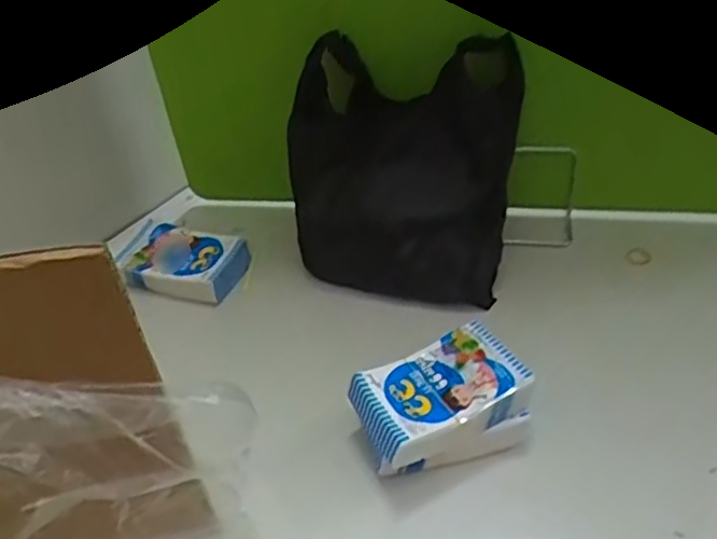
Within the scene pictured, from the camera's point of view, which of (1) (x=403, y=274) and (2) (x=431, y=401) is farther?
(1) (x=403, y=274)

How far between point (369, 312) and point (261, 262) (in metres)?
0.122

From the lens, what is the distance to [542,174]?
0.724 metres

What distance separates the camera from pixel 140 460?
1.005 ft

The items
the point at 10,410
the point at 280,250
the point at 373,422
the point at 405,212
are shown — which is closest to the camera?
the point at 10,410

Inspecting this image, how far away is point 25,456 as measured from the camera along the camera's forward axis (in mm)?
272

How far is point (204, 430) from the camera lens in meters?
0.355

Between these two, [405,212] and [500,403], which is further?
[405,212]

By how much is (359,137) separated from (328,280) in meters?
0.128

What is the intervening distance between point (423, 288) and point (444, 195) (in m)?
0.079

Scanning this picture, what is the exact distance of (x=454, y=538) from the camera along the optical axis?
456 mm

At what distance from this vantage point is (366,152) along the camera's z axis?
603 millimetres

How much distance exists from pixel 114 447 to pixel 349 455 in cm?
23.9

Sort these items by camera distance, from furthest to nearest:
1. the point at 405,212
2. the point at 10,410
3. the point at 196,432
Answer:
the point at 405,212 → the point at 196,432 → the point at 10,410

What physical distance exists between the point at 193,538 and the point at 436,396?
185mm

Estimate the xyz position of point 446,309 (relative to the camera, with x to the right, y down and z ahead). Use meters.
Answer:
(0.073, 0.034, 0.604)

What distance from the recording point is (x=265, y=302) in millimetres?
635

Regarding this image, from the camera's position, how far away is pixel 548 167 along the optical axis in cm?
71.3

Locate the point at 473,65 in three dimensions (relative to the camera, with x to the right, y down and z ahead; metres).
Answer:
(0.089, -0.158, 0.561)

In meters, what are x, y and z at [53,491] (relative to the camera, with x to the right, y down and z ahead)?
(-0.118, 0.085, 0.280)

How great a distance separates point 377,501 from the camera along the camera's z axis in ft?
1.572

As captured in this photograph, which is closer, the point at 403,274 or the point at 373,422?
the point at 373,422
